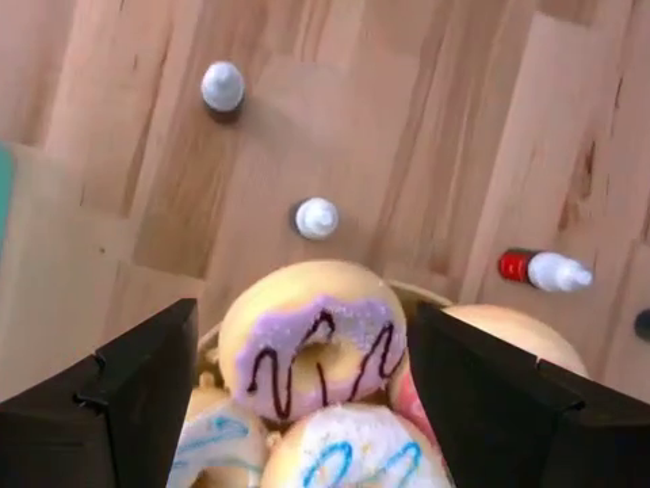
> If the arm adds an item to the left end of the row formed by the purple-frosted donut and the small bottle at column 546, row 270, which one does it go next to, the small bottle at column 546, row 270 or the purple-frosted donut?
the purple-frosted donut
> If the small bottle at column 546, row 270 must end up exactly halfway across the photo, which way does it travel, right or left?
left
